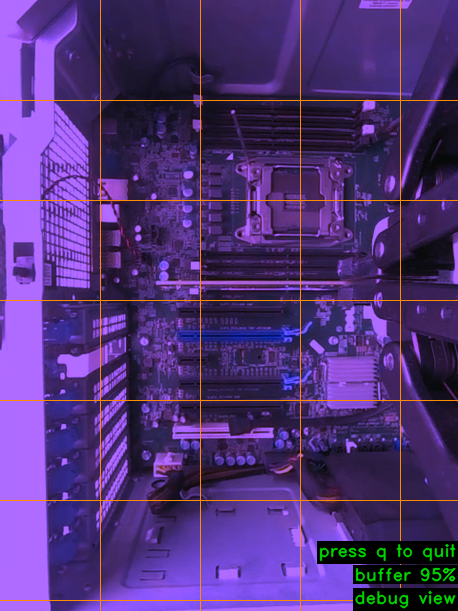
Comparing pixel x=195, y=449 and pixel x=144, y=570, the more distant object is pixel x=195, y=449.
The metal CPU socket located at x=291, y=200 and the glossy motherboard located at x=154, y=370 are 18.9 centimetres apart.
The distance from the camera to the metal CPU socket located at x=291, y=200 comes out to 32.4 centimetres.
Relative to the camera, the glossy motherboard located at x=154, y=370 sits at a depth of 32.7 centimetres.
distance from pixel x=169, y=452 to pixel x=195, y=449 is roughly 2.3 centimetres
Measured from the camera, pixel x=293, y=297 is 32.9 centimetres away.
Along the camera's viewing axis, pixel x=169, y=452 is 32.6 centimetres out.
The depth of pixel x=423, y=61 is 27.9 centimetres.
